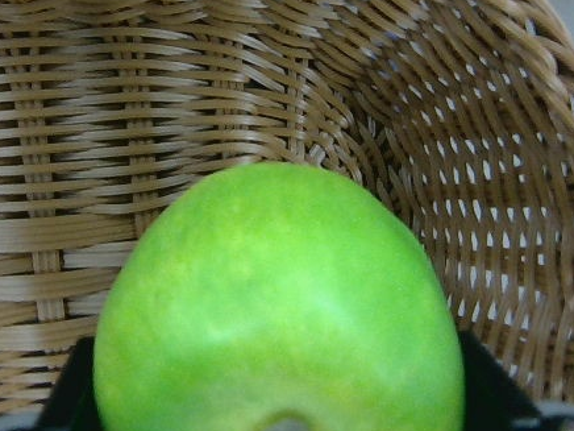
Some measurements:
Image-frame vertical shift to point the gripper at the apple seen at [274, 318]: Up
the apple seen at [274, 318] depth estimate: 11.9 cm
